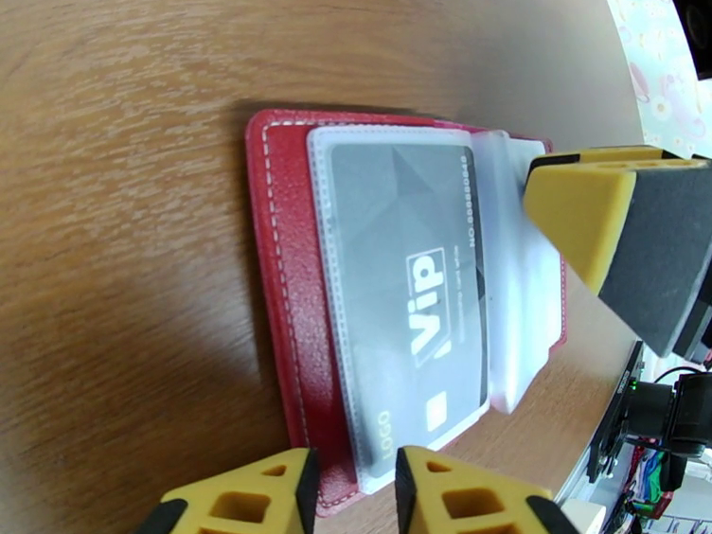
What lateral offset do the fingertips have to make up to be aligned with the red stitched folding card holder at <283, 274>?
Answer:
1.8 cm to the left
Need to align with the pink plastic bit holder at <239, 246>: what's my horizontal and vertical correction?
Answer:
No pink plastic bit holder visible
